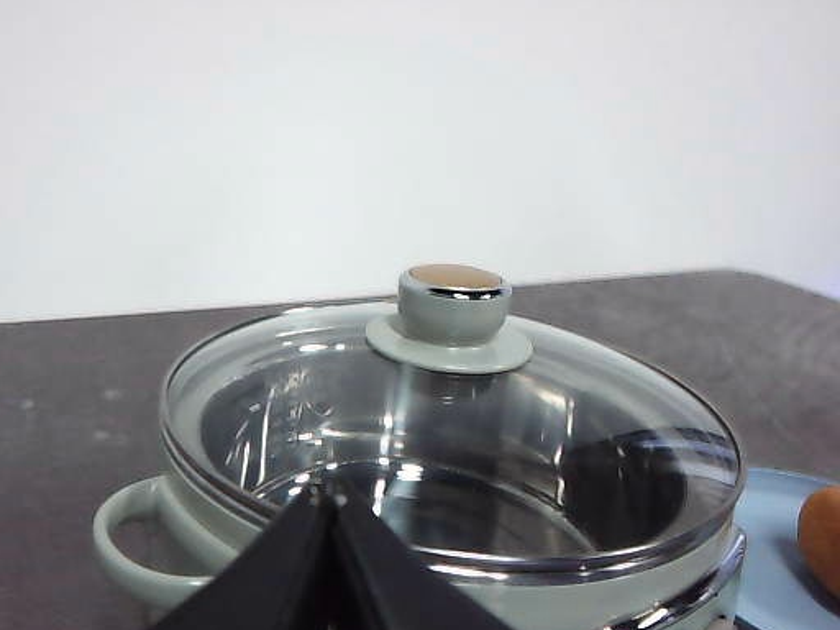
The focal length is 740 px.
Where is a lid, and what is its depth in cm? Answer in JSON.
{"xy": [589, 481], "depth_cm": 36.5}
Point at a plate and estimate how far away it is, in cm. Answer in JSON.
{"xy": [786, 612], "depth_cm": 40.3}
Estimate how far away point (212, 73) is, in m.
0.74
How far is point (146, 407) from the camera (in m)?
0.60
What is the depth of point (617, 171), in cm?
96.3
